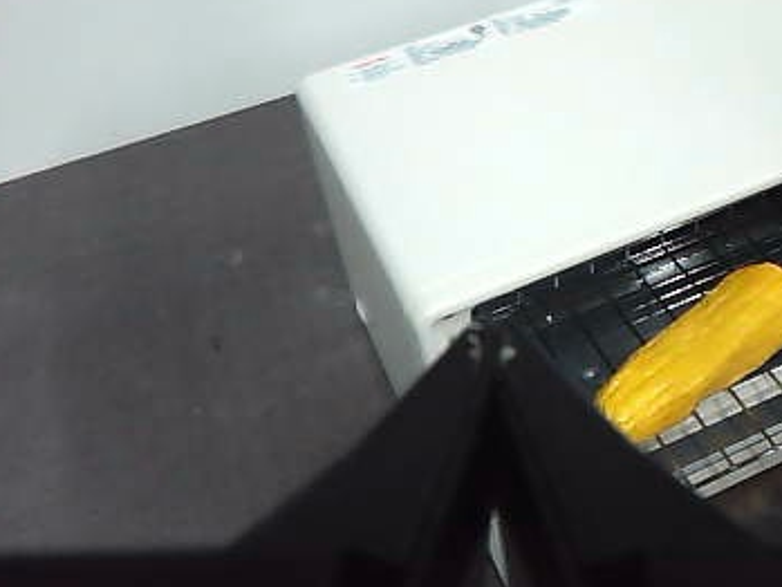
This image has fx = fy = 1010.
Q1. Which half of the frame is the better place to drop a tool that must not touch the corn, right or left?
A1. Left

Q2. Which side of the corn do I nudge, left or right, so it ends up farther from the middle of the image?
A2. Left

